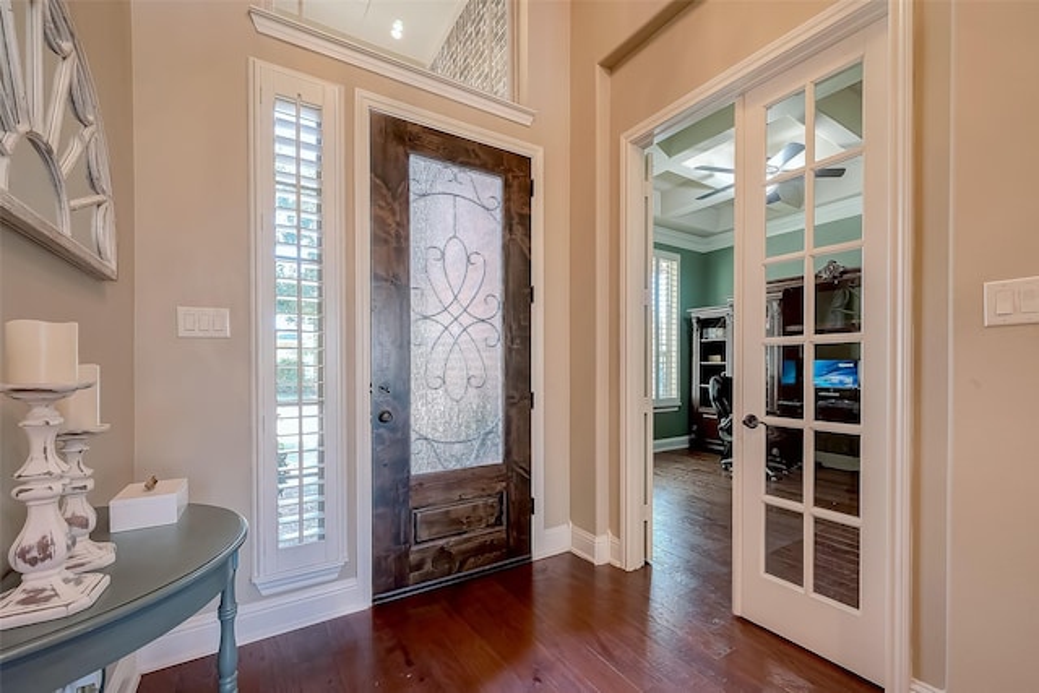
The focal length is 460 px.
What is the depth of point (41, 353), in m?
0.79
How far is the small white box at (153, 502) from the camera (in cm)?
116.3
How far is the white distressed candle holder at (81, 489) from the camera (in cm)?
96.9
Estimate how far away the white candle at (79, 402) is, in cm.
102.3
